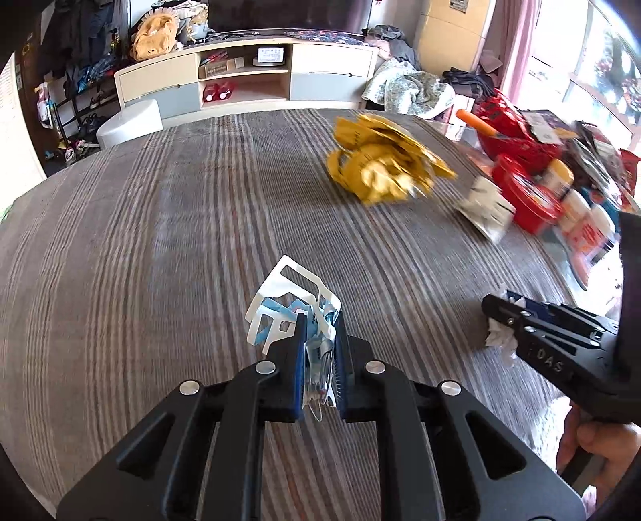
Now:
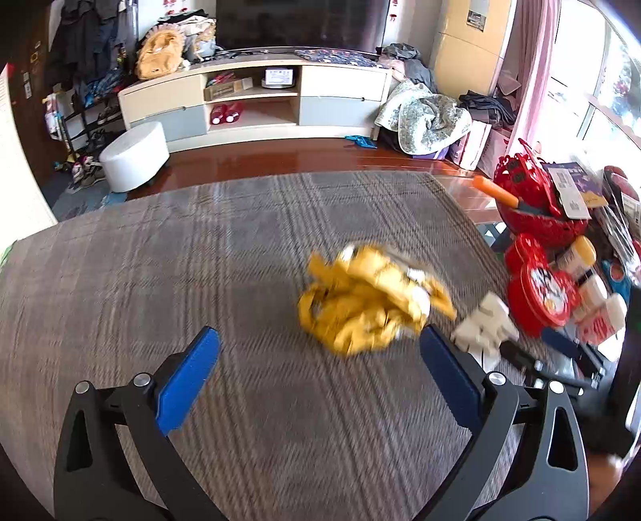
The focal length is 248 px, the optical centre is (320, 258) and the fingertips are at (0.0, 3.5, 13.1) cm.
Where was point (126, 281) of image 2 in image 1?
[150, 179]
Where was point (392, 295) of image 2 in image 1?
[405, 140]
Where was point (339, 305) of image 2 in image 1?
[361, 153]
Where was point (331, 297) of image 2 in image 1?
[354, 150]
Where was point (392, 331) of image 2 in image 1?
[406, 183]
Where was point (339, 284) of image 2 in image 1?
[360, 138]
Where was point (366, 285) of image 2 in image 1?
[383, 134]
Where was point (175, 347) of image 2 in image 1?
[204, 214]
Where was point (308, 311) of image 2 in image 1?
[336, 163]
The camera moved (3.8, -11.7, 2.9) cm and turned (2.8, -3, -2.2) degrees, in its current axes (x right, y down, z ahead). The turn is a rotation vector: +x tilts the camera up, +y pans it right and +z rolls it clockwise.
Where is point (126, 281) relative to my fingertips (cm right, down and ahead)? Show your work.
Match in image 1: (150, 179)
Lens distortion: too large to triangulate
Depth ≈ 22.2 cm
Right of the camera ≈ -22.7 cm
Down from the camera ≈ 2.8 cm
Offset = (right, down, depth) - fingertips = (-22.7, 2.8, 22.2) - (0.0, 3.5, 13.1) = (-22.7, -0.7, 9.1) cm
Between the fingers? no
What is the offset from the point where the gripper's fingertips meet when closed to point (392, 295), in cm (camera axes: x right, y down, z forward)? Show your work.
Match in image 1: (405, 140)
Lens distortion: too large to triangulate
Depth ≈ 16.4 cm
Right of the camera ≈ 4.9 cm
Down from the camera ≈ 2.6 cm
Offset = (right, down, depth) - fingertips = (4.9, 2.6, 16.4) - (0.0, 3.5, 13.1) = (4.9, -0.9, 3.3) cm
Between the fingers? no
